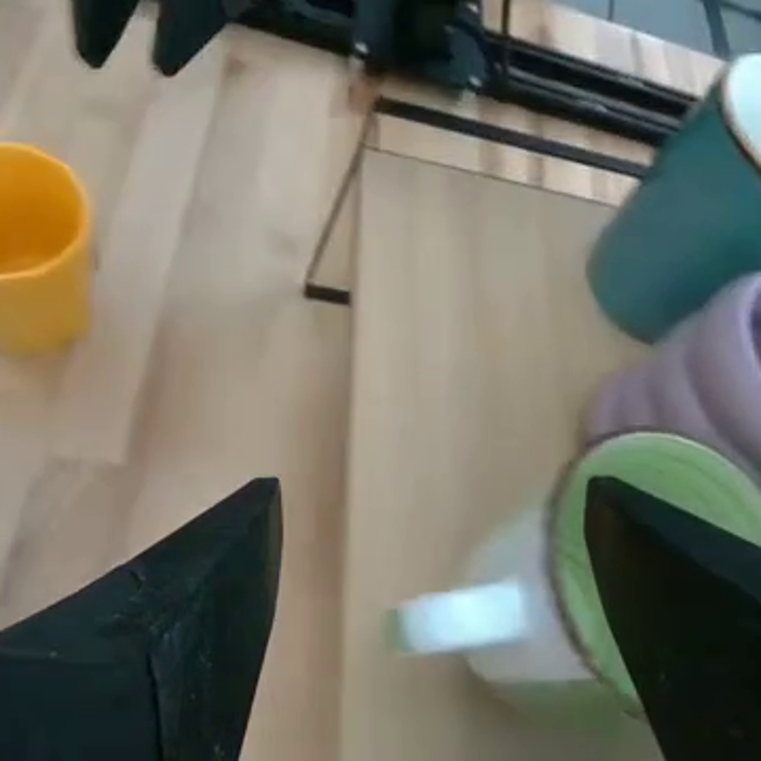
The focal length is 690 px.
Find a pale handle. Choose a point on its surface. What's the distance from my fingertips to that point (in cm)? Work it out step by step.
Where the fingertips would meet: pixel (444, 504), depth ≈ 10.9 cm
Pale handle: pixel (463, 620), depth ≈ 19.2 cm
Ahead = object depth - fingertip depth = 19.2 - 10.9 = 8.3 cm
Right of the fingertips ≈ 1.4 cm
Down from the fingertips ≈ 4.6 cm
Distance = √(ahead² + right² + down²) = √(8.3² + 1.4² + 4.6²) = 9.6 cm
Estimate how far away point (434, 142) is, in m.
0.604
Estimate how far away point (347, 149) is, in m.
0.573
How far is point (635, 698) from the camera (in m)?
0.171
